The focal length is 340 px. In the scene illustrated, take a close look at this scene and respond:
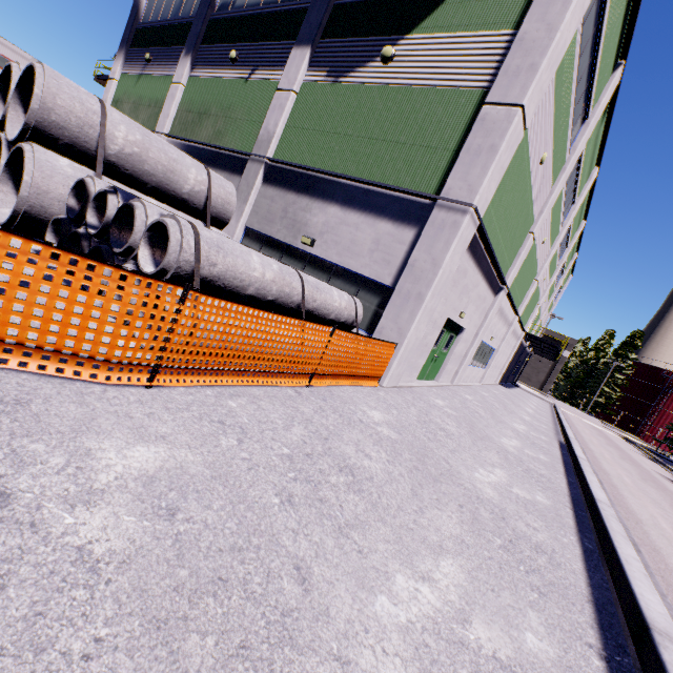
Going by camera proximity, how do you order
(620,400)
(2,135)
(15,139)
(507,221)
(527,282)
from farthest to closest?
(620,400)
(527,282)
(507,221)
(2,135)
(15,139)

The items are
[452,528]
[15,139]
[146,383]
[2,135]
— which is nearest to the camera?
[146,383]

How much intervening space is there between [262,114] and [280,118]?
4.66 feet

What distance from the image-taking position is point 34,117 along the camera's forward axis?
24.4 ft

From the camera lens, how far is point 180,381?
13.5 ft

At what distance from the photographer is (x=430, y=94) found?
946cm

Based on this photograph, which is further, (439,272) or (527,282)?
(527,282)

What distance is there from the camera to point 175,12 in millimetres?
18094

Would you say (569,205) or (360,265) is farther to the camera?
(569,205)

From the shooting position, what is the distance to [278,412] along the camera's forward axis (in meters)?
4.72

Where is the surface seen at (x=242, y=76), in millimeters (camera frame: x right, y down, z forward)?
(-3948, -10919, 14117)

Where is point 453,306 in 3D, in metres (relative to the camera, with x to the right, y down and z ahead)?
(3.92, -1.00, 11.24)

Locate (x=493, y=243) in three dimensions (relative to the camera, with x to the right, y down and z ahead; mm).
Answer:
(5413, -3204, 11586)

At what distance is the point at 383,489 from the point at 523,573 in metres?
1.99

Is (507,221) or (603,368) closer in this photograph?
(507,221)

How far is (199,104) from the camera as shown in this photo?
51.1 feet

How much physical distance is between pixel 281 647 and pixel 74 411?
248 centimetres

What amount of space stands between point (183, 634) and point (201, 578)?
1.02 feet

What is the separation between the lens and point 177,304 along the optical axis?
364 cm

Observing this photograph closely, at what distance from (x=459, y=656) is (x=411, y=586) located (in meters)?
0.58

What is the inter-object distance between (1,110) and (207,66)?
9.25 metres

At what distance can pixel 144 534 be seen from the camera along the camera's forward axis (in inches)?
90.2

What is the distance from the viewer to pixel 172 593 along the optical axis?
6.94 ft
